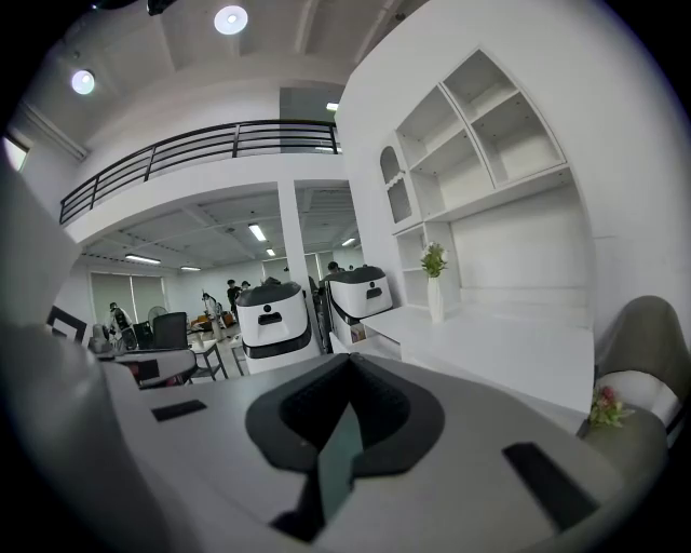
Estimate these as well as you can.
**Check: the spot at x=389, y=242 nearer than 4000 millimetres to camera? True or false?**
true

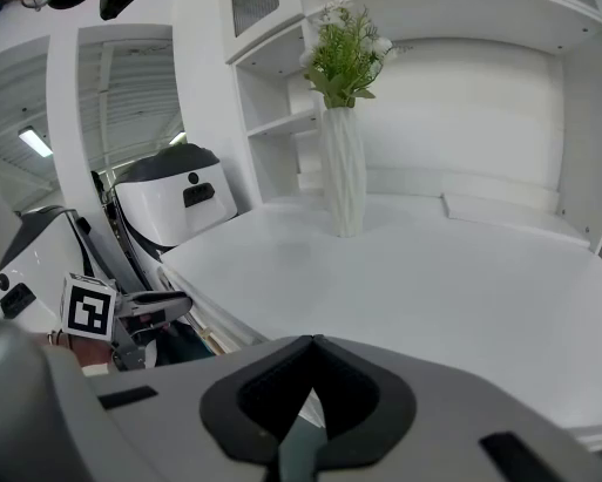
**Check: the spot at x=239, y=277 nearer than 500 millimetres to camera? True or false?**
true

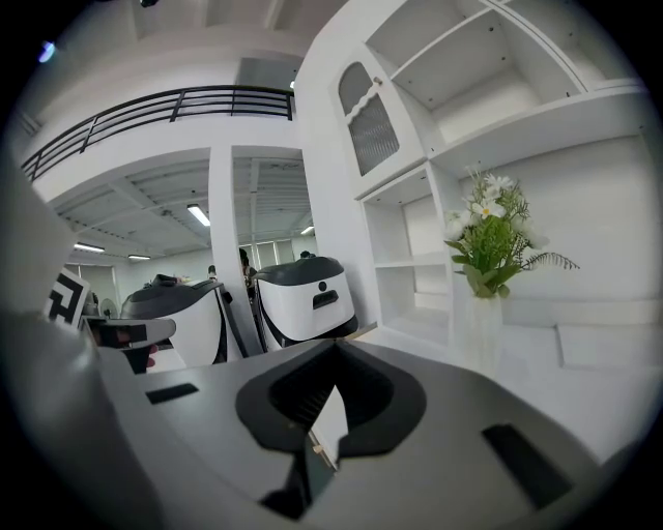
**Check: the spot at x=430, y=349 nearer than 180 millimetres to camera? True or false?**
false

